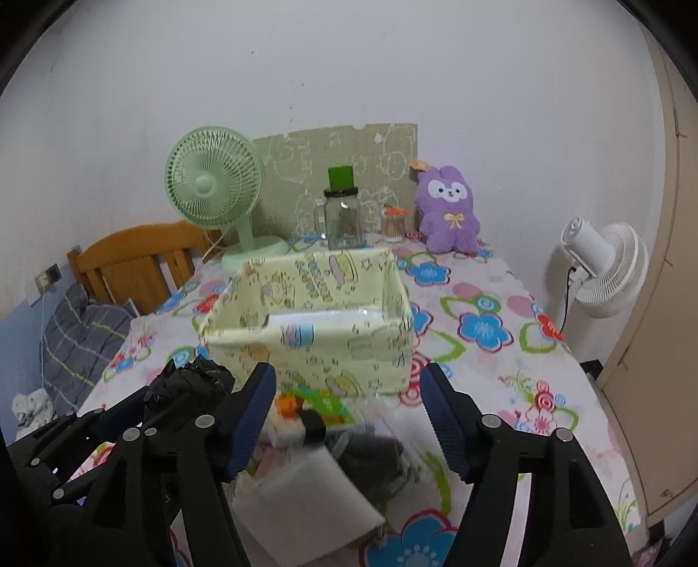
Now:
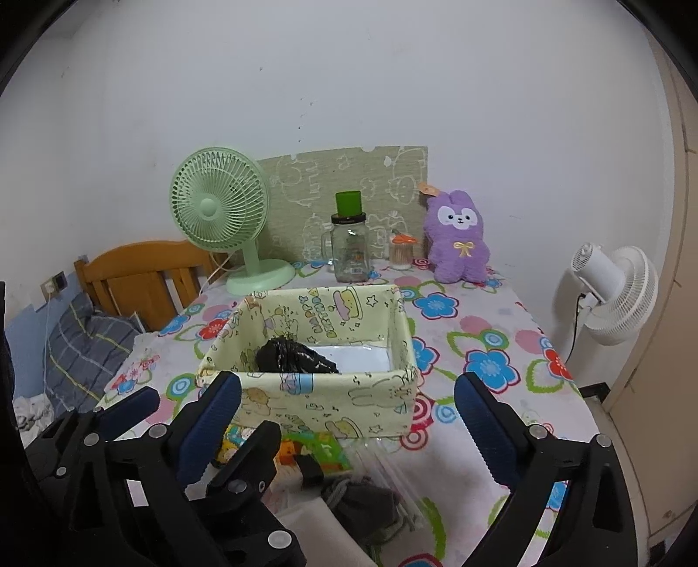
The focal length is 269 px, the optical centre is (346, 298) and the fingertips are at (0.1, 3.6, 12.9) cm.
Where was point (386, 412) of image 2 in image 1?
[385, 365]
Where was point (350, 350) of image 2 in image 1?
[346, 314]
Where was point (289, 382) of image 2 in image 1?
[290, 334]
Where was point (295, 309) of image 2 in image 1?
[291, 274]
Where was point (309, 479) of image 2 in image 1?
[311, 433]
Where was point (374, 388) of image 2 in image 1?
[372, 337]
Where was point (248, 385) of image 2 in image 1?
[249, 341]
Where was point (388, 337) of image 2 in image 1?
[383, 300]
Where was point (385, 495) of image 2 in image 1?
[388, 444]
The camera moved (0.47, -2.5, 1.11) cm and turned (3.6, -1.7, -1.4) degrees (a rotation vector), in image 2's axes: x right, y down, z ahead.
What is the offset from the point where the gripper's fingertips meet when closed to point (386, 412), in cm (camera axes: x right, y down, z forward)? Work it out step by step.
Same point in image 1: (385, 365)
Lens distortion: too large to triangulate
Estimated depth ≈ 22.1 cm
Right of the camera ≈ 3.5 cm
Down from the camera ≈ 10.0 cm
From the fingertips = (right, down, depth) - fingertips = (3.5, 10.0, 22.1) - (0.1, 3.6, 12.9) = (3.4, 6.4, 9.2) cm
Between the fingers? no
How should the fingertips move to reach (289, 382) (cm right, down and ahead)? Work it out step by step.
Same point in image 1: (290, 334)
Lens distortion: too large to triangulate
Estimated depth ≈ 20.3 cm
Right of the camera ≈ -4.6 cm
Down from the camera ≈ 6.6 cm
From the fingertips = (right, down, depth) - fingertips = (-4.6, 6.6, 20.3) - (0.1, 3.6, 12.9) = (-4.7, 3.0, 7.4) cm
Between the fingers? no
